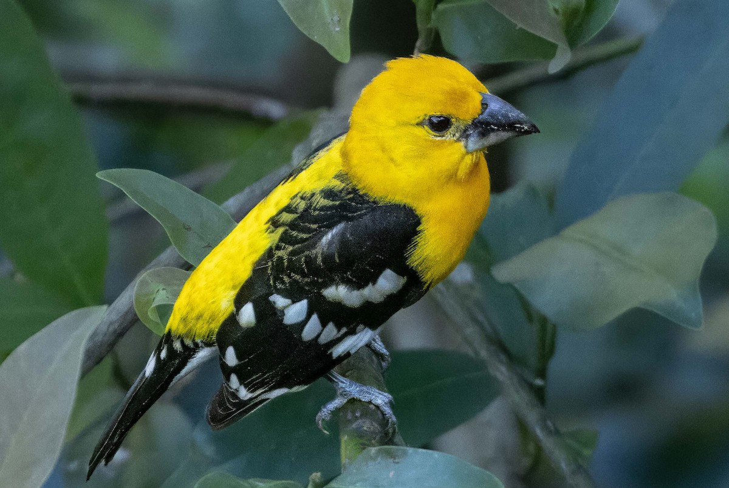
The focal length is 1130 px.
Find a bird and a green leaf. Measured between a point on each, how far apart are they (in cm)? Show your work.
Bird: pixel (335, 248), depth ≈ 35.9 cm
Green leaf: pixel (316, 450), depth ≈ 37.8 cm
Offset across the image ≈ 6.8 cm
Depth offset = 37.8 - 35.9 = 1.9 cm
Total distance = √(offset across the image² + depth offset²) = √(6.8² + 1.9²) = 7.1 cm
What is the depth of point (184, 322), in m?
0.371
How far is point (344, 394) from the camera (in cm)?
37.3
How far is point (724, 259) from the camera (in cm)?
49.5
